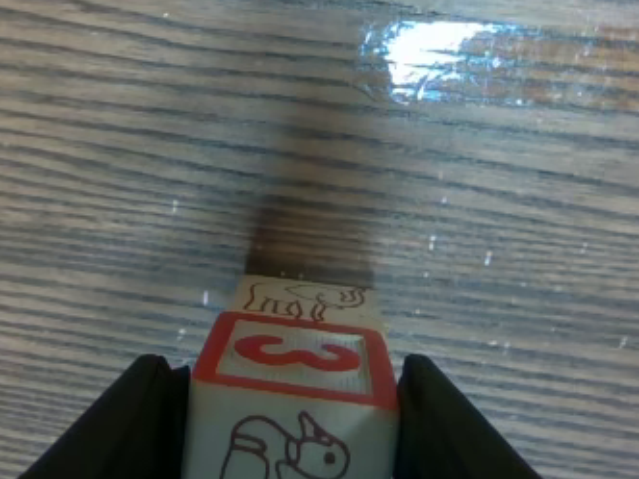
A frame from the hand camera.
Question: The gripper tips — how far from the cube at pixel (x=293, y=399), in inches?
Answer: My estimate: 0.5 in.

